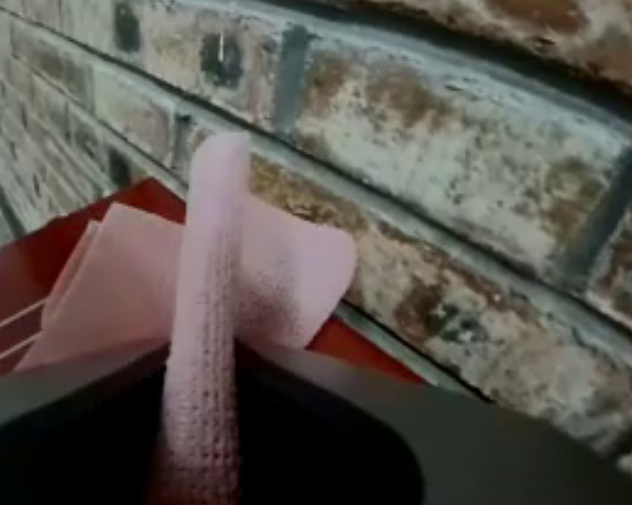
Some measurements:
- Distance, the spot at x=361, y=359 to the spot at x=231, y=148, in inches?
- 3.4 inches or so.
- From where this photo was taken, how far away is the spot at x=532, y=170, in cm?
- 10.5 centimetres.
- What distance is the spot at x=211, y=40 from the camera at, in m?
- About 0.144 metres from the camera.
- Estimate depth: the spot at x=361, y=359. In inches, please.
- Maybe 5.4 inches.
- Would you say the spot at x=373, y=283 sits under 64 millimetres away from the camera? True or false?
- False
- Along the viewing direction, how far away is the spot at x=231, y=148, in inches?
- Approximately 4.6 inches.
